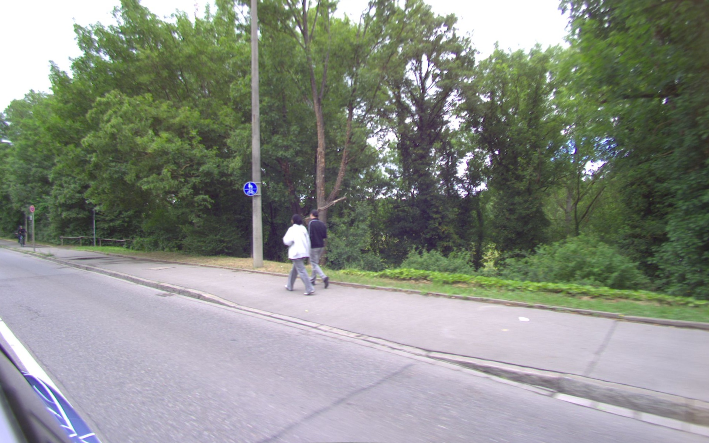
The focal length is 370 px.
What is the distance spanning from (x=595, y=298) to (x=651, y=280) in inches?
160

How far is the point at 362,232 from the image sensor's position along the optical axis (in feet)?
43.7

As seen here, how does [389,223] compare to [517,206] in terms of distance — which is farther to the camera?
[389,223]

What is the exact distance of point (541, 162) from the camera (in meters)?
20.7

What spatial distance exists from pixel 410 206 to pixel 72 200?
88.0 ft

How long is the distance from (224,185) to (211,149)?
210 cm

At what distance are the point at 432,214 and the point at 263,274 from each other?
11.9 meters

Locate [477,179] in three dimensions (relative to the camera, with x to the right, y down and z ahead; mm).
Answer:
(10072, -3056, 28850)

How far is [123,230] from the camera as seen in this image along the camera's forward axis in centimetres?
3130

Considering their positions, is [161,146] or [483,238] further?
[483,238]

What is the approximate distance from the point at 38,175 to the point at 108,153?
86.9 feet

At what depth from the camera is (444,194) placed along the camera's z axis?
1989 cm

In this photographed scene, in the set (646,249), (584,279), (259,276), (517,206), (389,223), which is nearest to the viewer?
(584,279)

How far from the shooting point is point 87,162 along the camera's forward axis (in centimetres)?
1540

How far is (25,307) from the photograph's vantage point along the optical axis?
25.8ft

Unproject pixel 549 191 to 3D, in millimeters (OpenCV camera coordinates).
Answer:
(11520, -1620, 21157)

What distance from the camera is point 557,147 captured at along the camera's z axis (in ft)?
74.2

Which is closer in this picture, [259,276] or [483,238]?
[259,276]

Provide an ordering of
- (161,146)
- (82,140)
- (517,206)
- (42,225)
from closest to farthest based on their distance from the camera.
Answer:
(161,146), (82,140), (517,206), (42,225)

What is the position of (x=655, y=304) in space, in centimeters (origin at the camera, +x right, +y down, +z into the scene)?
(489, 131, 587)

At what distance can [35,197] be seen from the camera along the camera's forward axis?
3395 cm

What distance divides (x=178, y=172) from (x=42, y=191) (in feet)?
89.9

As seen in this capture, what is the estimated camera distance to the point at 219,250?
15.8 metres
